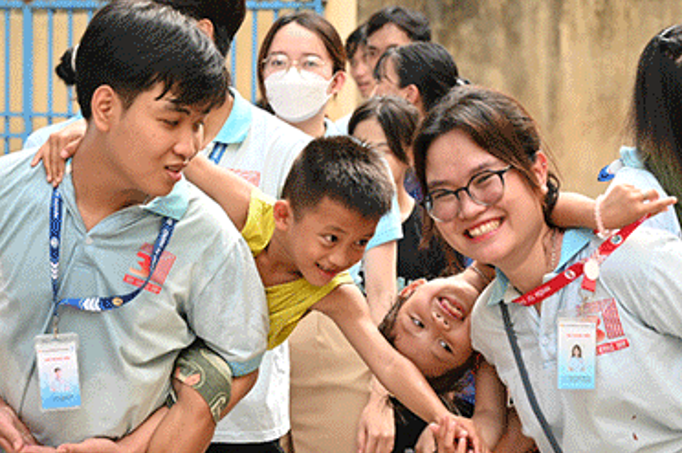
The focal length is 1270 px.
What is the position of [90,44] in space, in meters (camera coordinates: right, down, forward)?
(-0.43, -0.31, 2.20)

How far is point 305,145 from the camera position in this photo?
2944 millimetres

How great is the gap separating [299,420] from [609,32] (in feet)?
18.3

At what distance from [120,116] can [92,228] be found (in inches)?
8.1

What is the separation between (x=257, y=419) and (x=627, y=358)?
1.08 metres

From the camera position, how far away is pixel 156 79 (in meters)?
2.14

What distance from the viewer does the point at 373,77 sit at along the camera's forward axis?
16.6 feet

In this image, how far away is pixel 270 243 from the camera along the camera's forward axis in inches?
104

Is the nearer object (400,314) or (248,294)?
(248,294)

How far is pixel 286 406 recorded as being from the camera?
315 centimetres

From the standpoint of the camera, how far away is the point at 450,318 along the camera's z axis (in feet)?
8.56

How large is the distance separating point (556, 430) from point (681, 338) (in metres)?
0.28

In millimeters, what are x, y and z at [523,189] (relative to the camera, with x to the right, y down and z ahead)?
(325, -65, 2261)

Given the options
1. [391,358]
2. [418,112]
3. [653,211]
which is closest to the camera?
[653,211]

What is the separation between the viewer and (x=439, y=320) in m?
2.62

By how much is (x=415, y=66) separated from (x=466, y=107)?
209 cm

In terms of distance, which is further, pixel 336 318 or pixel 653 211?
pixel 336 318

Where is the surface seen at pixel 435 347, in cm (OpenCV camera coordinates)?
(20, 26, 267)

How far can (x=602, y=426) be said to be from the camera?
7.25ft

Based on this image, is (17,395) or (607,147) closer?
(17,395)

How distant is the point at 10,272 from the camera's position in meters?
2.21

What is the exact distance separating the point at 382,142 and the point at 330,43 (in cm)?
36

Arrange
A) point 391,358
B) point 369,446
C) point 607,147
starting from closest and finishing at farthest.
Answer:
point 391,358 → point 369,446 → point 607,147
